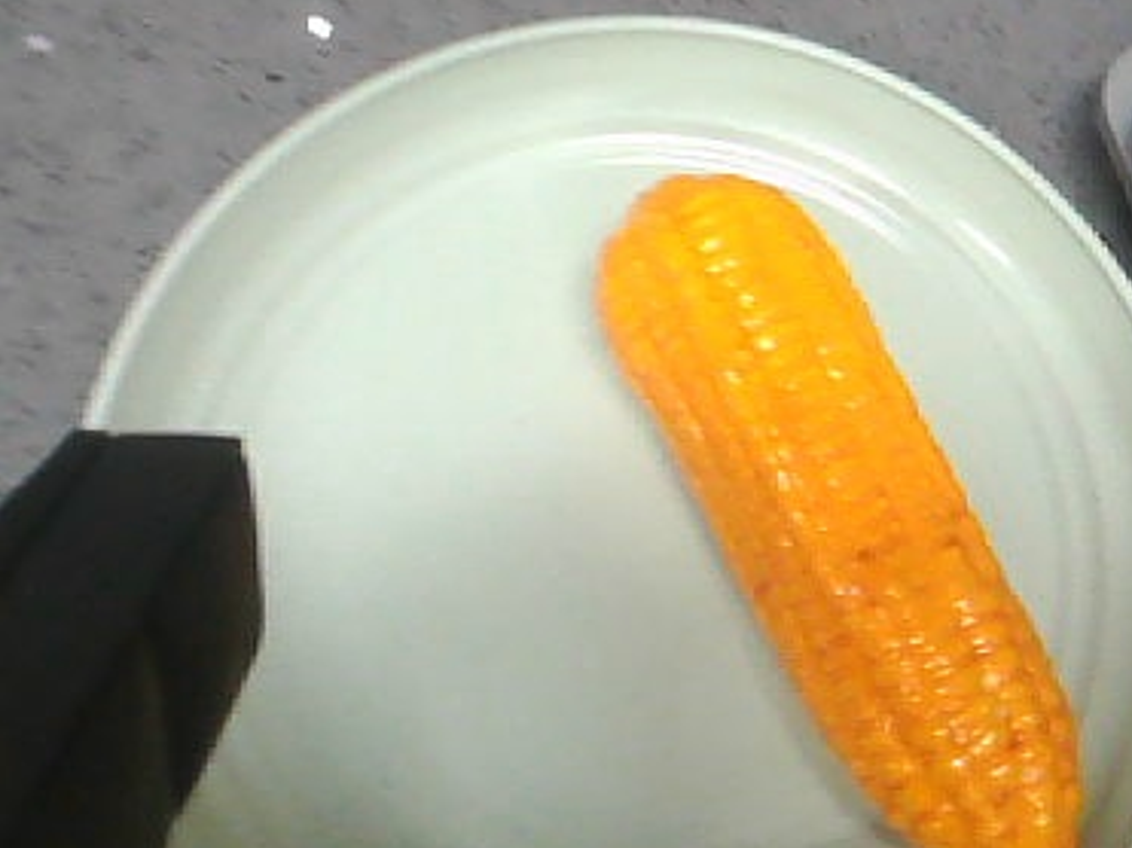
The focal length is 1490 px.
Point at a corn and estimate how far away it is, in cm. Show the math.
Location: (837, 520)
Opposite edges: (746, 600), (961, 484)
Apparent span = √((961 - 746)² + (600 - 484)²) = 244 px
True span ≈ 4.2 cm
Depth = focal length · true span / apparent span = 1490 · 4.2 / 244 = 25.6 cm
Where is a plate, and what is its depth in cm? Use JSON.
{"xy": [395, 584], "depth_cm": 26.6}
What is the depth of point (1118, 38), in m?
0.36
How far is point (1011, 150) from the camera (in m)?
0.34
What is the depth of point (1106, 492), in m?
0.29
